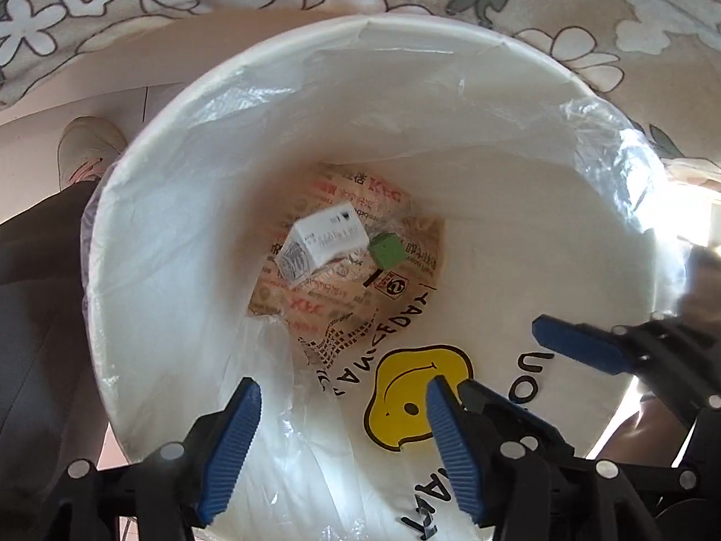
Prompt: Is it true that the part of the white waste bin seen at (x=165, y=164) is anywhere but the right half of the image?
Response: yes

Prompt: Which edge of the photo, right or left, is the white waste bin seen at (x=165, y=164) farther from?
Response: right

